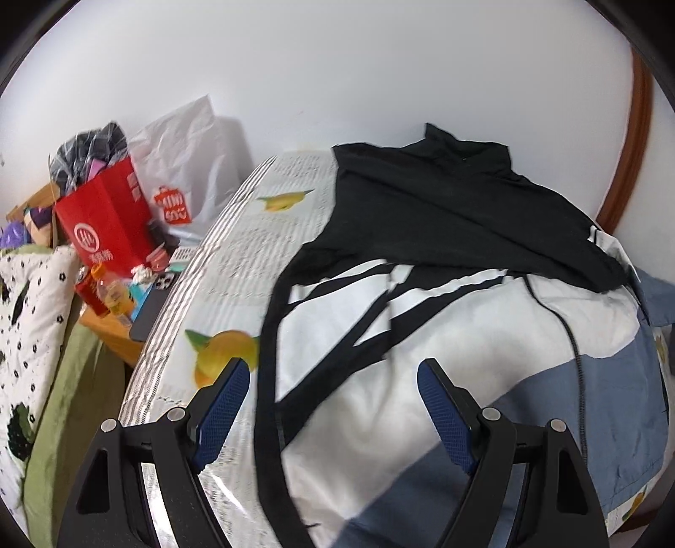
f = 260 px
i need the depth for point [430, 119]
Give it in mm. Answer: Depth: 425 mm.
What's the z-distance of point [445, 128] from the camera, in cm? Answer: I'd say 43.4 cm.
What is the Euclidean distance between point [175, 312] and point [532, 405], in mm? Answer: Close to 339 mm.
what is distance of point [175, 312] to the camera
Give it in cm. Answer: Point [175, 312] sits about 22.9 cm away.
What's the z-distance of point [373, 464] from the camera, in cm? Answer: The camera is 13.4 cm from point [373, 464].
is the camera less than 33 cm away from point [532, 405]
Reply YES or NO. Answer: YES.
